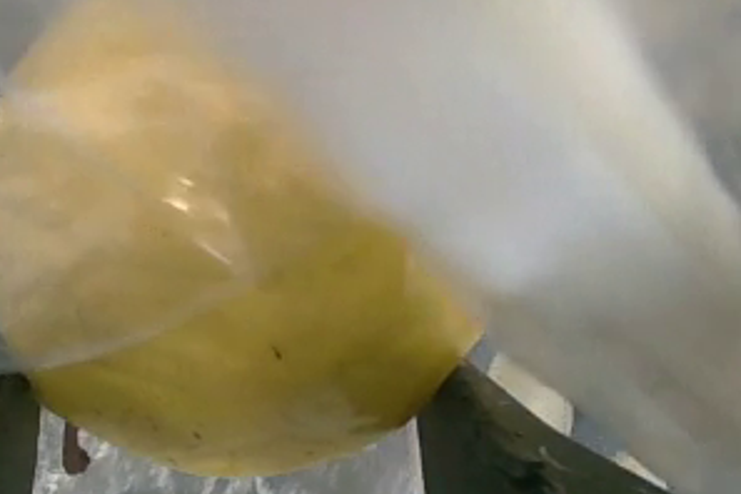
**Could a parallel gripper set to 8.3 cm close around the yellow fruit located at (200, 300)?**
yep

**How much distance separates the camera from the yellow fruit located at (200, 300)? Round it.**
That's 11 cm.

